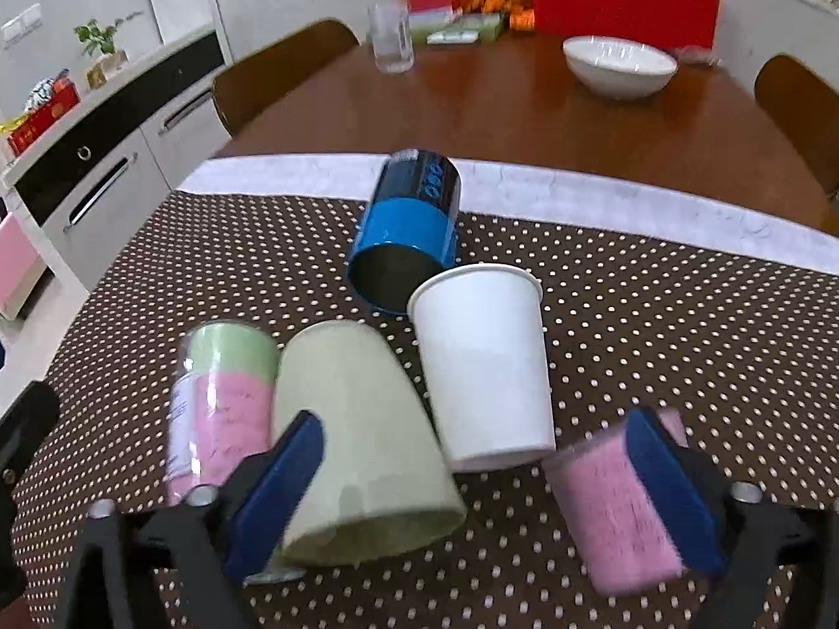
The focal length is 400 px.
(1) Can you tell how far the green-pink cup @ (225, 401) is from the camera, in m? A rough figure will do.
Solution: 0.16 metres
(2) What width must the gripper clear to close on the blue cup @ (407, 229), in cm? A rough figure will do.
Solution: 6 centimetres
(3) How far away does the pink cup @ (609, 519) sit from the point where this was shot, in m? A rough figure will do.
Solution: 0.14 metres
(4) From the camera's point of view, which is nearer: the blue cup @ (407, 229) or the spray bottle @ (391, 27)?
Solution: The blue cup
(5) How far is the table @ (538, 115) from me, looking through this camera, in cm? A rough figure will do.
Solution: 45 centimetres
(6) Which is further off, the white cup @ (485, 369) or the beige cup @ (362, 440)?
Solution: The white cup
